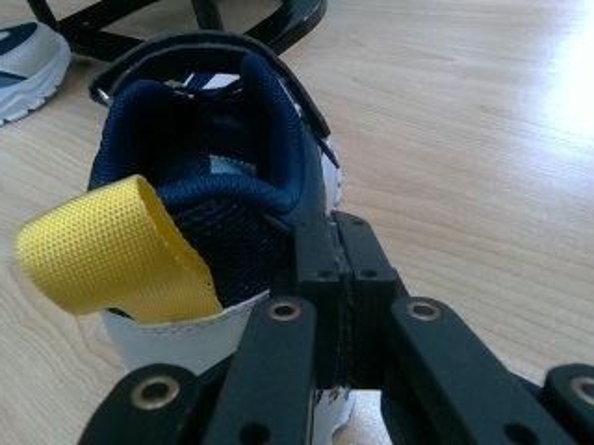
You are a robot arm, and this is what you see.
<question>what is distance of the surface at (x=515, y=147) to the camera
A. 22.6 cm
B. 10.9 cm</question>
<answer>A</answer>
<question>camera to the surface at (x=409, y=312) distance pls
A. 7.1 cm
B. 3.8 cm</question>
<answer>A</answer>
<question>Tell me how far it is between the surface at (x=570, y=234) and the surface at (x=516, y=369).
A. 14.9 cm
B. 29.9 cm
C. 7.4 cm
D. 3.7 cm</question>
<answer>C</answer>
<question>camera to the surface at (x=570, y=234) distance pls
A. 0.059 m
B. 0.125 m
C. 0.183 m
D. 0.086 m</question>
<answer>C</answer>
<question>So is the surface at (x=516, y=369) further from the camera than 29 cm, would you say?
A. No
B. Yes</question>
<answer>A</answer>
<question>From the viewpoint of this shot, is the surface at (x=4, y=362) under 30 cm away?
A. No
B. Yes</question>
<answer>B</answer>
